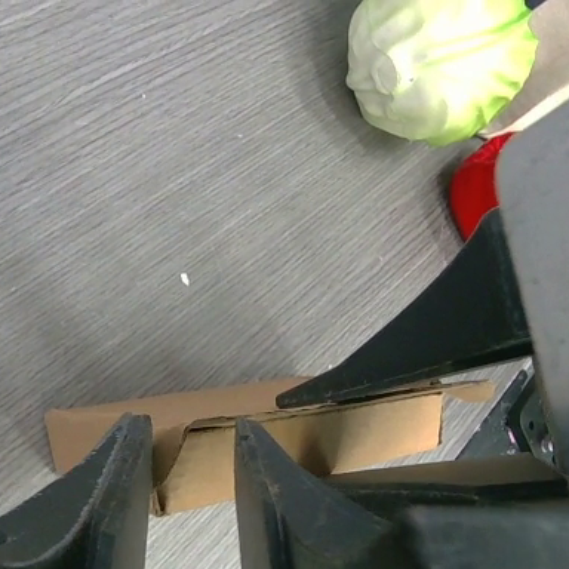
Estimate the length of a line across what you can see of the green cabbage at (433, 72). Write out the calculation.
Physical size ≈ 8.9 cm
Edge pixels: (348, 72), (529, 72)
Apparent size = 529 - 348 = 181 px
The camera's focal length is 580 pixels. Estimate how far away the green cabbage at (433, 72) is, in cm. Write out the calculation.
Distance = focal length · physical size / apparent size = 580 · 8.9 / 181 = 28.5 cm
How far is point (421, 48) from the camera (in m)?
0.273
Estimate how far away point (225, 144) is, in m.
0.284
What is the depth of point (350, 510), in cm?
8.4
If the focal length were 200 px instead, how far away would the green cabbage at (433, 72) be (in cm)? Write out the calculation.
Distance = focal length · physical size / apparent size = 200 · 8.9 / 181 = 9.8 cm
